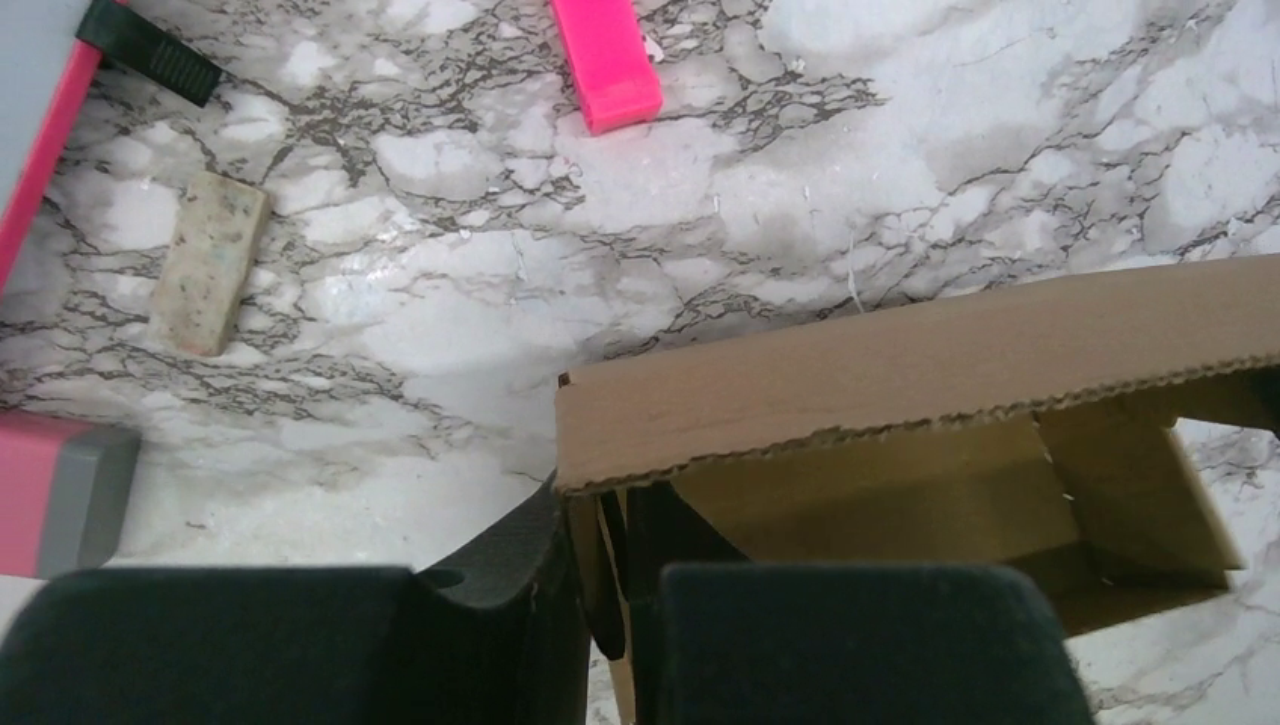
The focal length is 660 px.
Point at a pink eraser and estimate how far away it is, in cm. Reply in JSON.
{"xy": [615, 79], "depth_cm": 21.2}
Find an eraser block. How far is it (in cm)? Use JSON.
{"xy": [224, 210], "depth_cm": 19.2}
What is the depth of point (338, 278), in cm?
21.3
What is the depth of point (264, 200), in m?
0.196
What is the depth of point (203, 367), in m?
0.208
